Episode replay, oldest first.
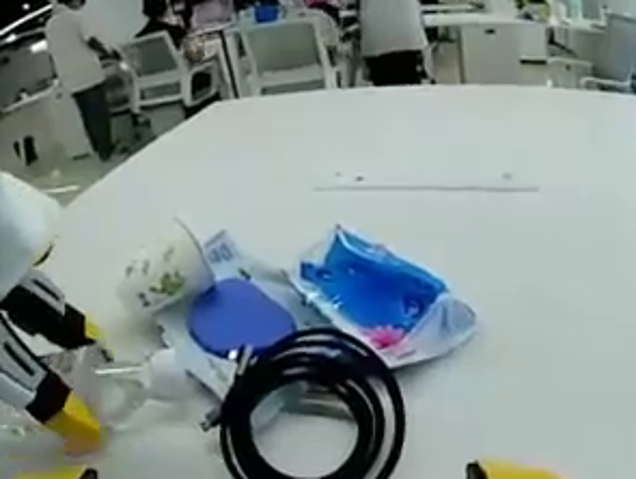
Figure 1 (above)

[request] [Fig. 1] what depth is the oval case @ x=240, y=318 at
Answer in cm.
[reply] 36.7 centimetres.
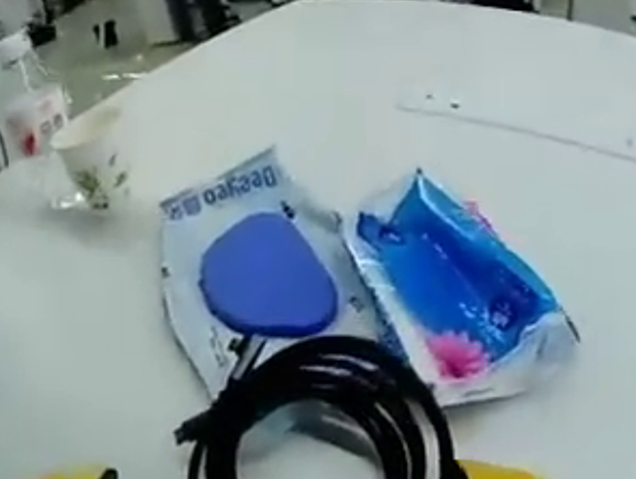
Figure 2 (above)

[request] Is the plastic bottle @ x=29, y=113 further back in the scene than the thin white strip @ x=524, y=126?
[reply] Nope.
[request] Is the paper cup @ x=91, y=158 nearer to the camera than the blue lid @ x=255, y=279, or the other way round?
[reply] The blue lid.
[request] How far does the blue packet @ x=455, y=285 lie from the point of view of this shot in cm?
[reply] 23.8 centimetres.
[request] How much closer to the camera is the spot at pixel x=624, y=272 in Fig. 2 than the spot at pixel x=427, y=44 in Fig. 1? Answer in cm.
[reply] 253.6 centimetres.
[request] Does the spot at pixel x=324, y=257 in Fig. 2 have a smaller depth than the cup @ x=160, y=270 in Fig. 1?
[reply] Yep.
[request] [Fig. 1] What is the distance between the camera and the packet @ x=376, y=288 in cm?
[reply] 35.9 centimetres.
